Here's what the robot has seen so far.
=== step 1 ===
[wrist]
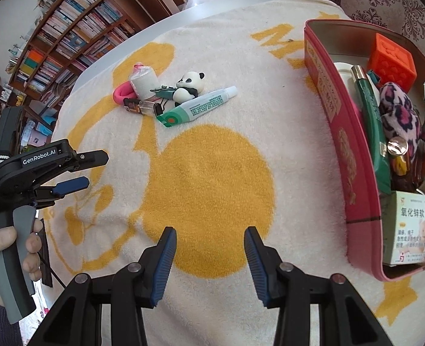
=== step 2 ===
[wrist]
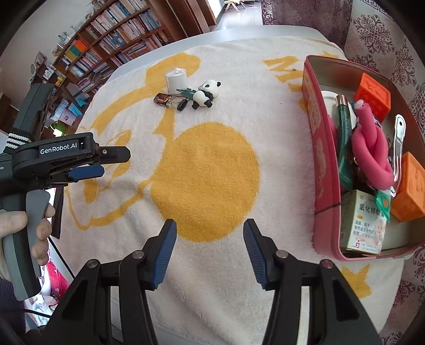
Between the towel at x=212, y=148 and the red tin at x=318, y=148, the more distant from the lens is the towel.
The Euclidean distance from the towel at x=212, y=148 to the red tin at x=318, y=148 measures 12.6 cm.
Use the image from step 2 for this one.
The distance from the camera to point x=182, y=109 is 24.7 cm.
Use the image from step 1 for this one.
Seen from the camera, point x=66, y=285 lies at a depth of 21.6 cm.
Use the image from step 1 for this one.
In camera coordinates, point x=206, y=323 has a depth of 13.2 cm.
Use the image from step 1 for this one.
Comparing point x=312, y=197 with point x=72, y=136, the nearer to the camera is point x=312, y=197.
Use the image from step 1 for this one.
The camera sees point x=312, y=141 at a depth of 15.3 cm.
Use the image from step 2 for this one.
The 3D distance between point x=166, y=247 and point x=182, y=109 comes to 22.2 cm.
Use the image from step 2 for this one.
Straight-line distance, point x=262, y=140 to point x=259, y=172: 4.2 cm.
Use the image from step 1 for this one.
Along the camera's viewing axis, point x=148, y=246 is 17.9 cm out.
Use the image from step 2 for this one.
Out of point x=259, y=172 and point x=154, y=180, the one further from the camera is point x=154, y=180.
